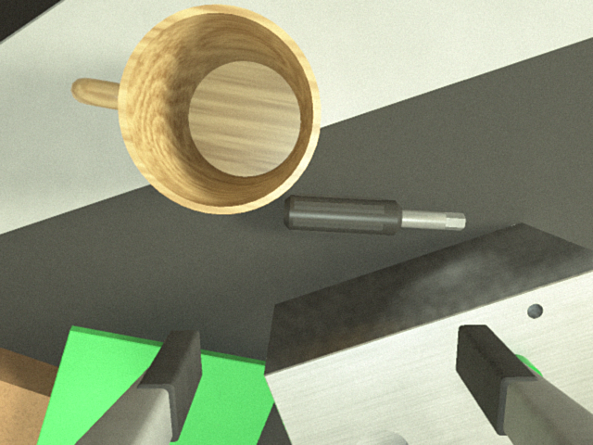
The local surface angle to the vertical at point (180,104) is 4°.
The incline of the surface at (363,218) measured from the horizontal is 8°.
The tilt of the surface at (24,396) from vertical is 90°.
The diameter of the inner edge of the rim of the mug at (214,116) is 66 millimeters.
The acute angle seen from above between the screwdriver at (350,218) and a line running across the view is 3°.
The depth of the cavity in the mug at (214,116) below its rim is 67 millimeters.
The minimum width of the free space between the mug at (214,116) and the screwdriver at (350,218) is 13 millimeters.
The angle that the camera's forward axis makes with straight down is 12°.
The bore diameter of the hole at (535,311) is 6 millimeters.
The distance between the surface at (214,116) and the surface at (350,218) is 85 millimeters.
